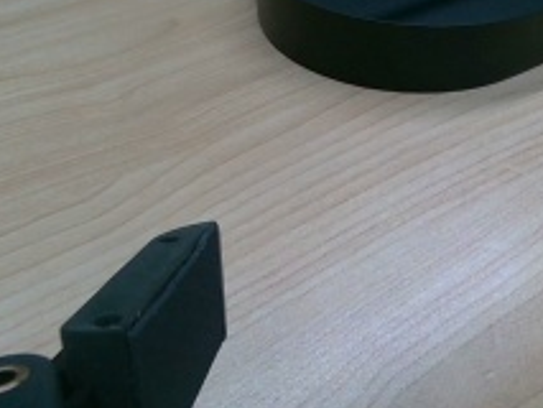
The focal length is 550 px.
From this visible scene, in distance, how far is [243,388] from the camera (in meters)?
0.14

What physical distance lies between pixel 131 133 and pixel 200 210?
2.06 inches

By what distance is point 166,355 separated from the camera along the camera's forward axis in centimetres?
7.7

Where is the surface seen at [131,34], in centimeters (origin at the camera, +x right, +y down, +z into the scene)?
(-6.5, -8.0, 27.7)

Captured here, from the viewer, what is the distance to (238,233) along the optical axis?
0.18m

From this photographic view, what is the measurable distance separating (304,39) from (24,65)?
12.6cm

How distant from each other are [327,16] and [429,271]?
116 mm

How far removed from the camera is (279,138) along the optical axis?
0.21 metres

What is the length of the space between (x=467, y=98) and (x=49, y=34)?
0.20m

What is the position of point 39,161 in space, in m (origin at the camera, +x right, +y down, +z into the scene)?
(-0.084, -0.015, 0.218)

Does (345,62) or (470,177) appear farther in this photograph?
(345,62)

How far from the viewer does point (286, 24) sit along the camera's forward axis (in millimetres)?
244

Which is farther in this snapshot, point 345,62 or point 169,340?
point 345,62

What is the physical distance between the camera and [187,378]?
0.08m

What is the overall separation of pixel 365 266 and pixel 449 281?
0.03 metres

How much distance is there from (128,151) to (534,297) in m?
0.15

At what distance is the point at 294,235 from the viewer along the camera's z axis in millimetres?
180

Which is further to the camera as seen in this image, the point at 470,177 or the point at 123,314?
the point at 470,177

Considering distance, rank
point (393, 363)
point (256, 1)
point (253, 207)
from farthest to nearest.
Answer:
point (256, 1) > point (253, 207) > point (393, 363)

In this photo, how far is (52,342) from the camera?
0.16 meters

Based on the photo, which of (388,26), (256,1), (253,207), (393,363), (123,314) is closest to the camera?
(123,314)

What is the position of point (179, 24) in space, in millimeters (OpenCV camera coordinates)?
(-43, -88, 283)

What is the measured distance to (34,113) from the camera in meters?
0.24
